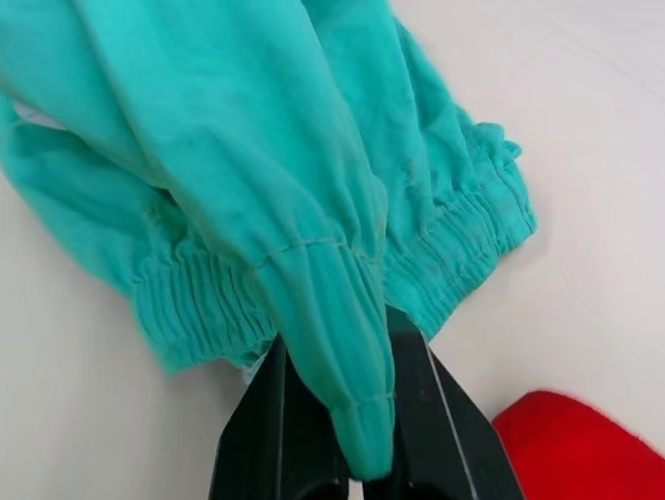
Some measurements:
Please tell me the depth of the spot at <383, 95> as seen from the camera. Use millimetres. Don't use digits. One hundred fifty-nine millimetres
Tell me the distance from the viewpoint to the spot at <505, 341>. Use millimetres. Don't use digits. One hundred fifty-five millimetres
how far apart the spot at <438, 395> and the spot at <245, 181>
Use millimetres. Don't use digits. Forty-three millimetres
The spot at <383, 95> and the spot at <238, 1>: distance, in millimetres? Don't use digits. Fifty-six millimetres
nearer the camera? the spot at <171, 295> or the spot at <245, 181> The spot at <245, 181>
